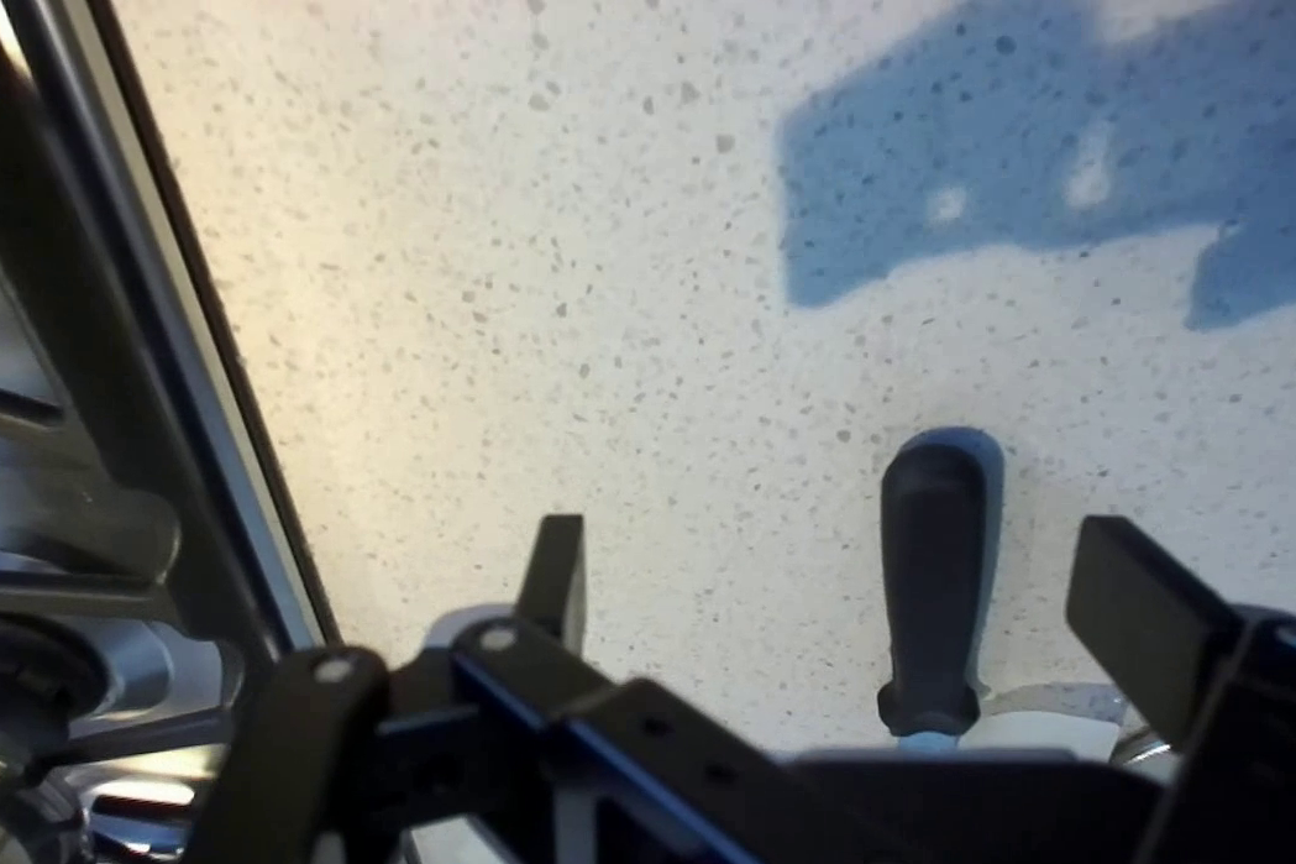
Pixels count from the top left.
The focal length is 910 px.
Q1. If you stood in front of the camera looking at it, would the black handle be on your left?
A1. Yes.

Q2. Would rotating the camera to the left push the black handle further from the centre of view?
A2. Yes.

